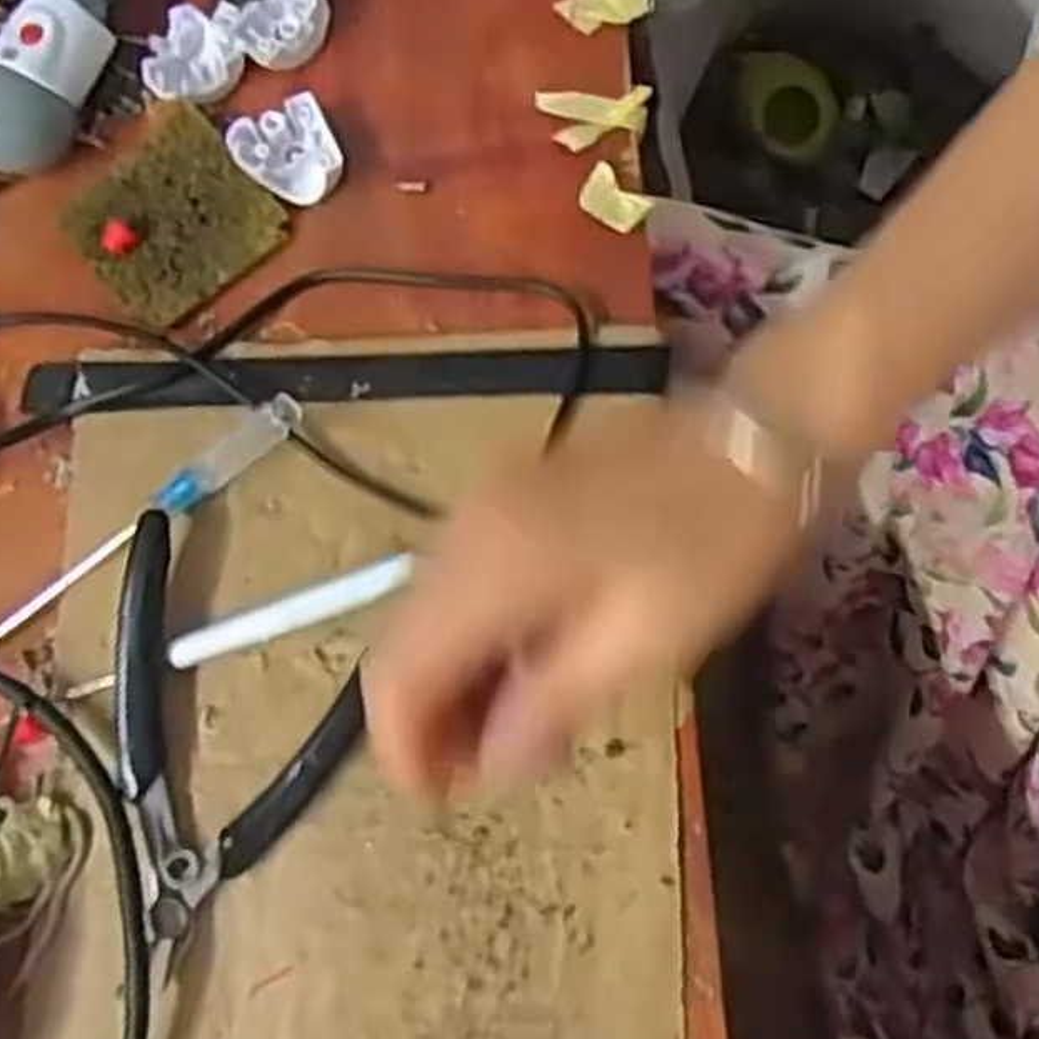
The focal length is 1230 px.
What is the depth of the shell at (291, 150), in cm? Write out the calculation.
Endpoints: (266, 110), (313, 207)
Physical size: about 3.6 cm
Size in the image = sqrt((313 - 266)^2 + (207 - 110)^2) = 108 px
Distance from the camera = focal length * physical size / size in the image = 1230 * 3.6 / 108 = 41.0 cm
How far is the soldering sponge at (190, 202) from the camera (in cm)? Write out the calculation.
Endpoints: (97, 276), (234, 161)
Physical size: about 6.1 cm
Size in the image = sqrt((234 - 97)^2 + (276 - 161)^2) = 179 px
Distance from the camera = focal length * physical size / size in the image = 1230 * 6.1 / 179 = 41.9 cm
